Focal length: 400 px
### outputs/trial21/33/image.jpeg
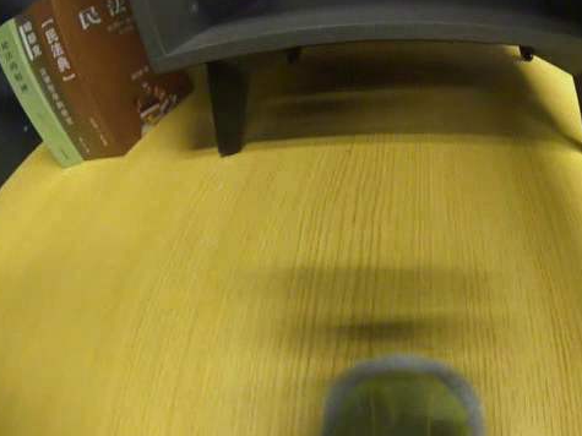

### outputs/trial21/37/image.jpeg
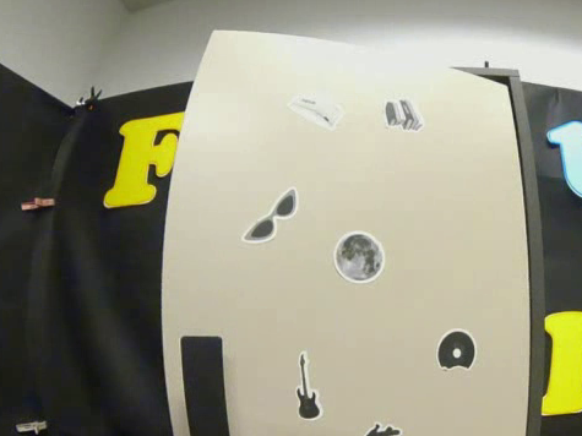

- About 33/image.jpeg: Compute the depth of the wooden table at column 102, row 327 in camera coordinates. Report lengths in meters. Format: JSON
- {"estimate_m": 0.268}
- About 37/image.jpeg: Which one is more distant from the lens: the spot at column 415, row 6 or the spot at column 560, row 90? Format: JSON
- {"estimate": "spot at column 415, row 6"}
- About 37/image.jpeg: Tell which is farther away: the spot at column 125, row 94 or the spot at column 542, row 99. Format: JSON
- {"estimate": "spot at column 125, row 94"}
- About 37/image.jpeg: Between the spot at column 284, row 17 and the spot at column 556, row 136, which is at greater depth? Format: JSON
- {"estimate": "spot at column 284, row 17"}
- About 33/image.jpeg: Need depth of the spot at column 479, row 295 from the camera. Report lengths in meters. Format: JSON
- {"estimate_m": 0.208}
